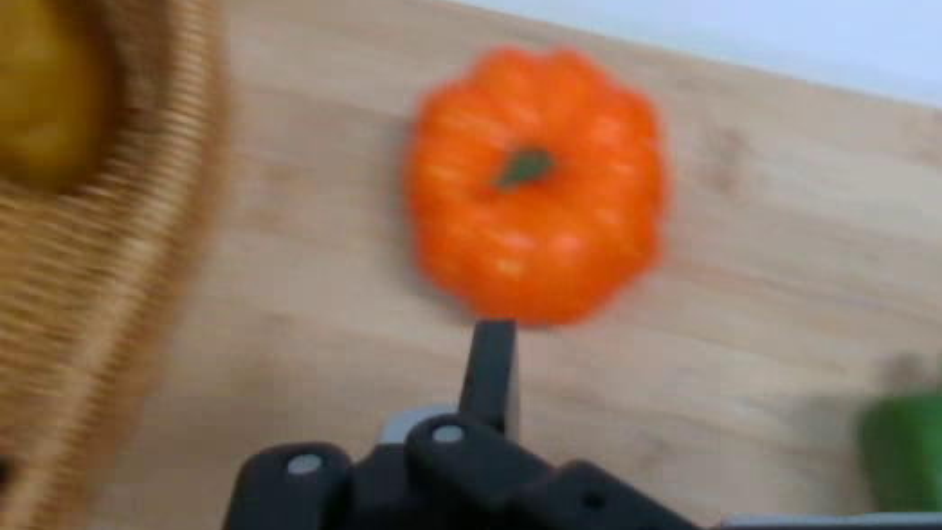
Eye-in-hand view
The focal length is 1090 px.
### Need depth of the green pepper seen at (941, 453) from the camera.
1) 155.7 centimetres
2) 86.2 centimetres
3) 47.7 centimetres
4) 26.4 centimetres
4) 26.4 centimetres

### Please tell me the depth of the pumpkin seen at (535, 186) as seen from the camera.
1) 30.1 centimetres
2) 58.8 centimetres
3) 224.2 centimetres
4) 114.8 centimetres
1) 30.1 centimetres

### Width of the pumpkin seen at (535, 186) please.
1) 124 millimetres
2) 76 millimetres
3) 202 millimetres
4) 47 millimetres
2) 76 millimetres

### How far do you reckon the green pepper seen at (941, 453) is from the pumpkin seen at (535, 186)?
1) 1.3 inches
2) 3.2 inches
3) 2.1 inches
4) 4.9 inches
4) 4.9 inches

